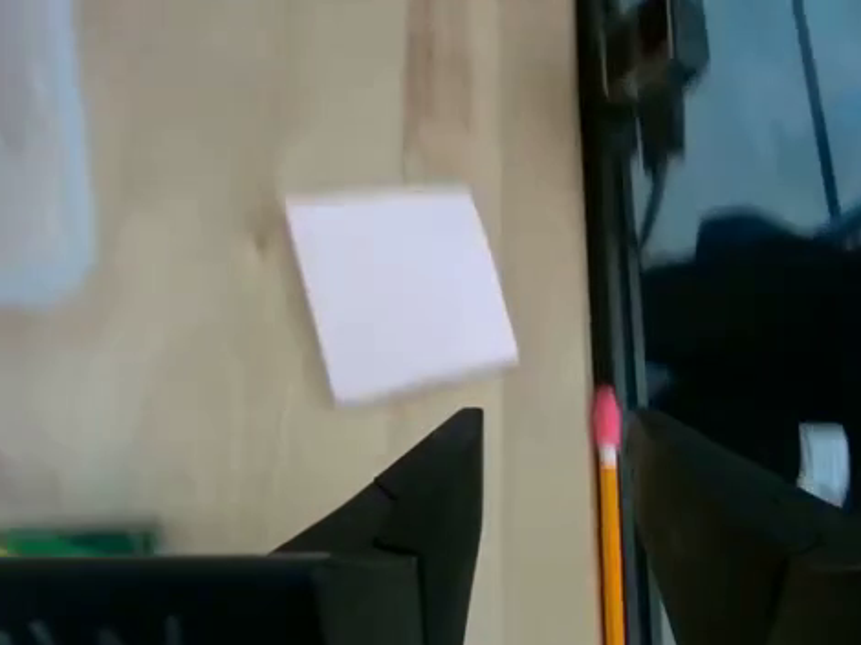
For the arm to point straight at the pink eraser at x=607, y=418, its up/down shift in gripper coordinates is 0.07 m down.
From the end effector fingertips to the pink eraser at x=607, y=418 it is 0.16 m.
